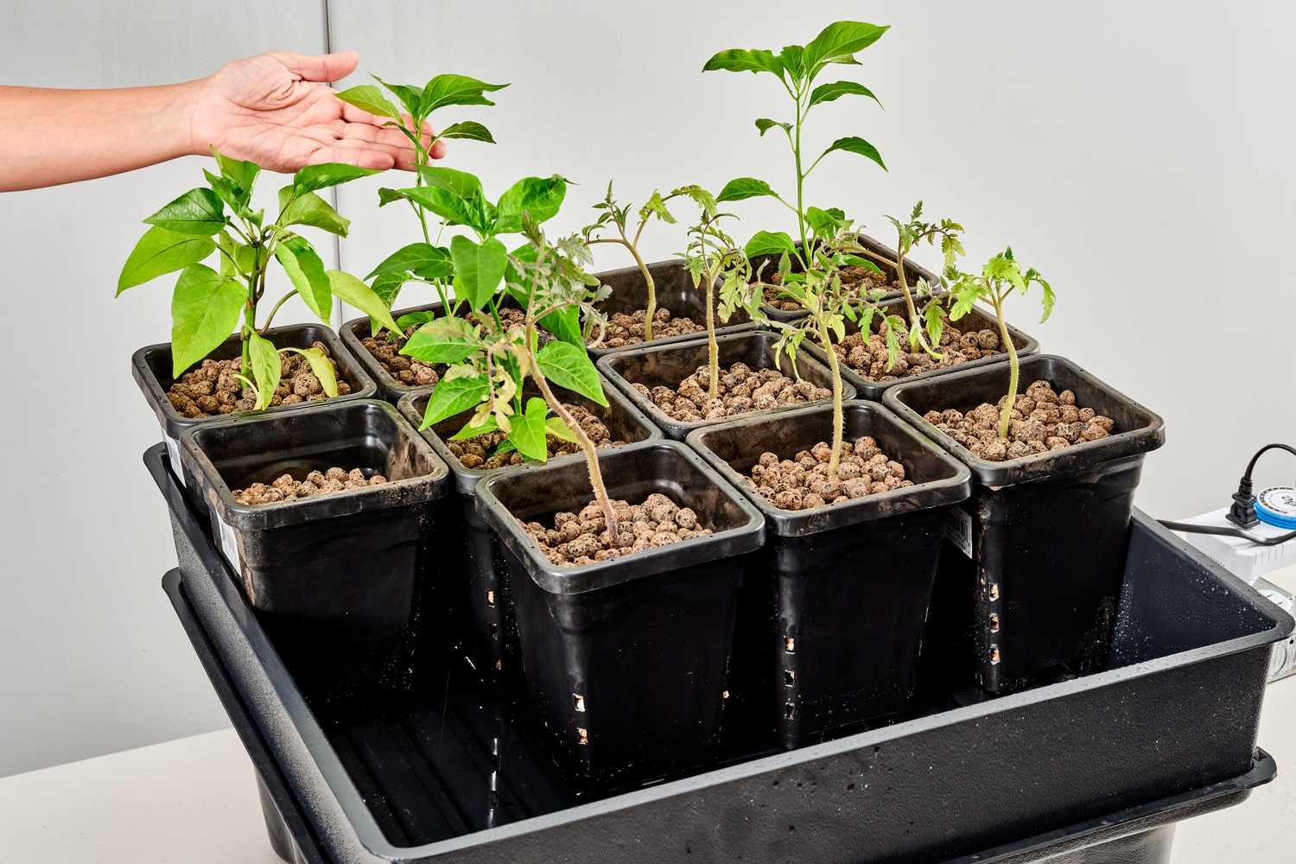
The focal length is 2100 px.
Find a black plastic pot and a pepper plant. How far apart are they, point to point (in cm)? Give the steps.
Black plastic pot: pixel (627, 613), depth ≈ 105.2 cm
Pepper plant: pixel (524, 358), depth ≈ 103.0 cm
Gap across the image ≈ 13.7 cm
Depth gap = 105.2 - 103.0 = 2.2 cm
Total distance = √(gap across the image² + depth gap²) = √(13.7² + 2.2²) = 13.9 cm
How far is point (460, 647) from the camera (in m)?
1.204
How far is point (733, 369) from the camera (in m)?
1.285
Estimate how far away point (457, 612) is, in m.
1.194
